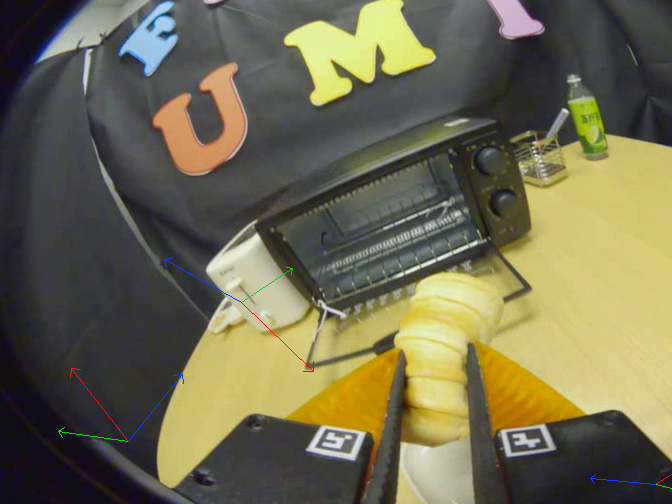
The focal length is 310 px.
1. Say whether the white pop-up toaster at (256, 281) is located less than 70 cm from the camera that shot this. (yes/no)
Yes.
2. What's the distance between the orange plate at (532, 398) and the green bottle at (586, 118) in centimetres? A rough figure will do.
60
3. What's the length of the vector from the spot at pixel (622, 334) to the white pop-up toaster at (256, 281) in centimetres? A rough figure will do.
47
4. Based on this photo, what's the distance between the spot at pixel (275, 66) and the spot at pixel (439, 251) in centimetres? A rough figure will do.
72
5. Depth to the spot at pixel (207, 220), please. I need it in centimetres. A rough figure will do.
87
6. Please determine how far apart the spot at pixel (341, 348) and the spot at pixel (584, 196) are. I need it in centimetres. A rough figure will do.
45
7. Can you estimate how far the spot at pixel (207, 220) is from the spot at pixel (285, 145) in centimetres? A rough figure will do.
35
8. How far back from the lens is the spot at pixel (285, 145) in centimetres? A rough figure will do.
75
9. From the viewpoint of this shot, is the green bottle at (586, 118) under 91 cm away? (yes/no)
Yes.
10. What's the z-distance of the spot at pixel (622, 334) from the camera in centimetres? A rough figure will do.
16
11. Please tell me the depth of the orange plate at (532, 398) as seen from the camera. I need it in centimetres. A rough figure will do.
8
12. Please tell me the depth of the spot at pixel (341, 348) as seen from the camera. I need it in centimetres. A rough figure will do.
38
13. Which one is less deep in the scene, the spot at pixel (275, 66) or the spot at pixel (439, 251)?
spot at pixel (439, 251)
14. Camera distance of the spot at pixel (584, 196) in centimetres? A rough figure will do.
35
